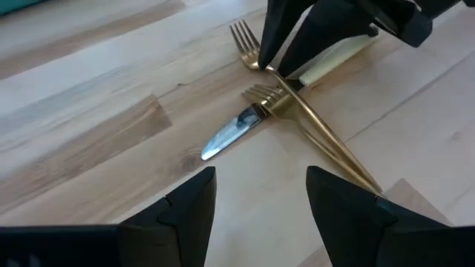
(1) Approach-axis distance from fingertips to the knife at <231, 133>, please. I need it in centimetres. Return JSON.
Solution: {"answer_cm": 8.3}
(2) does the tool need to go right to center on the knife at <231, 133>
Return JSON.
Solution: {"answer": false}
